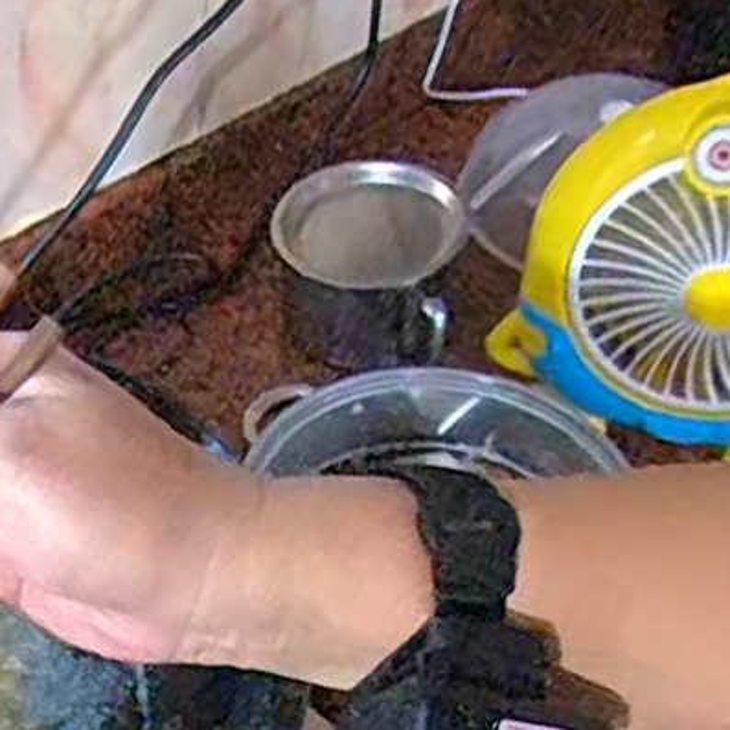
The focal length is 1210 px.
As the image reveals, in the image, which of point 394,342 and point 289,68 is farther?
point 289,68

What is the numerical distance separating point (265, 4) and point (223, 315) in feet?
0.917

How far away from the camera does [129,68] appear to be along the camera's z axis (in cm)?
96.5

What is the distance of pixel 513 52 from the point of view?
62.14 inches

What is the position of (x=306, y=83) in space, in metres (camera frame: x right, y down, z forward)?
(-0.055, -0.254, 1.128)

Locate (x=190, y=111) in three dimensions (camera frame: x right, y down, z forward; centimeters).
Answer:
(-15.3, -21.9, 107.1)

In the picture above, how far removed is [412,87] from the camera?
1312 millimetres

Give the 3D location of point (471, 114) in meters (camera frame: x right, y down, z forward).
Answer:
(0.111, -0.262, 1.320)

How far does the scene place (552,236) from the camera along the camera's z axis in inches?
33.36

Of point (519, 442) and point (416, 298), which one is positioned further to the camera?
point (416, 298)

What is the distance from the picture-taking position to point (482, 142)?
121.7 cm

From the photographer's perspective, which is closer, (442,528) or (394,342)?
(442,528)

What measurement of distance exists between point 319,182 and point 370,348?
0.147 metres

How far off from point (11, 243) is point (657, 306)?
0.490m

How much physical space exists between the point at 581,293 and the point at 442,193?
0.205 meters

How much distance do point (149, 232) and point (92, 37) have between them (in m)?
0.167

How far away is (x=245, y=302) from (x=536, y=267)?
0.807 feet

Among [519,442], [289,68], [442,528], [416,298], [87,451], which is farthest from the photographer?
[289,68]

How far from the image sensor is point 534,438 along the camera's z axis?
0.809 metres

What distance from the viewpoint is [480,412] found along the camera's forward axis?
810mm

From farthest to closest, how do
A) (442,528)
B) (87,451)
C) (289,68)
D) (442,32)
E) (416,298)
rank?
(442,32) > (289,68) > (416,298) > (442,528) > (87,451)

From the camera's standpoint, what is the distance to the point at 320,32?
1.147 m

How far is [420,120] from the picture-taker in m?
1.327
